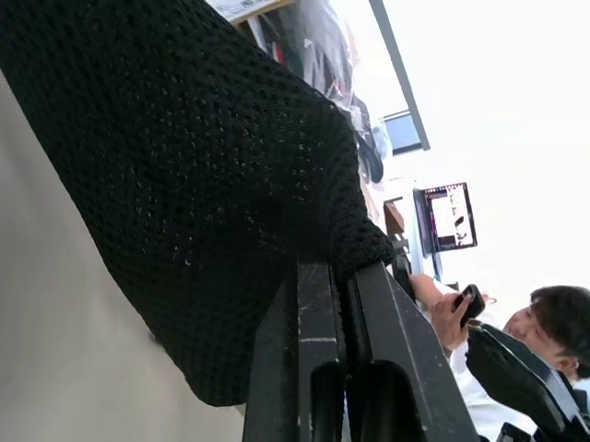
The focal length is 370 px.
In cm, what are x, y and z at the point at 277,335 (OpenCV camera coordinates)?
(-0.3, 2.1, 6.5)

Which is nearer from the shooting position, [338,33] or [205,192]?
[205,192]

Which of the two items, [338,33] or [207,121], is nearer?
[207,121]

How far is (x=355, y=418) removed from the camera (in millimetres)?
64

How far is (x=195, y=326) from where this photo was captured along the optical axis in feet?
0.355

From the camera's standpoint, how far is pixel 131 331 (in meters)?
0.160

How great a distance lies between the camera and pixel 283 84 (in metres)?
0.099

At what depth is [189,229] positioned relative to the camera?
0.106 metres

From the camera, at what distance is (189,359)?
4.45 inches

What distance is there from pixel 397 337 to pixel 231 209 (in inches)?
2.38

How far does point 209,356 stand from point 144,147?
0.213 feet

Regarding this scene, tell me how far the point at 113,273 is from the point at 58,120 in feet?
0.161

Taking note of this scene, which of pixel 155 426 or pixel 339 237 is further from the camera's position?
pixel 155 426

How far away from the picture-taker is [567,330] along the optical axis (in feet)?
2.833

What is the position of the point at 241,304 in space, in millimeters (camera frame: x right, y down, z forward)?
(-16, 24, 105)

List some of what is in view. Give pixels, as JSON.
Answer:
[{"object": "phone", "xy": [474, 306]}]

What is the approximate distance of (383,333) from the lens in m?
0.063

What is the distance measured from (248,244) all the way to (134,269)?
0.037 m
